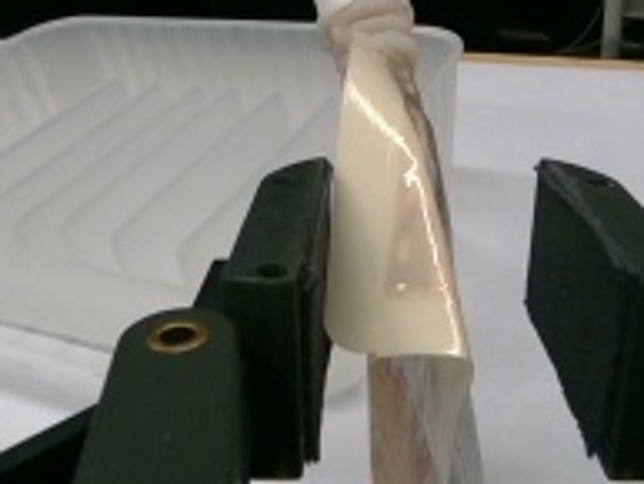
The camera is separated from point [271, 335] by seventy-five millimetres.
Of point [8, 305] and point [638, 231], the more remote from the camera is point [8, 305].
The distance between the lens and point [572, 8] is one thousand nine hundred sixty millimetres.
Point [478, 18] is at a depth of one thousand seven hundred twenty-nine millimetres.
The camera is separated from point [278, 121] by three hundred thirty-six millimetres.
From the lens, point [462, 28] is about one thousand eight hundred fourteen millimetres away.
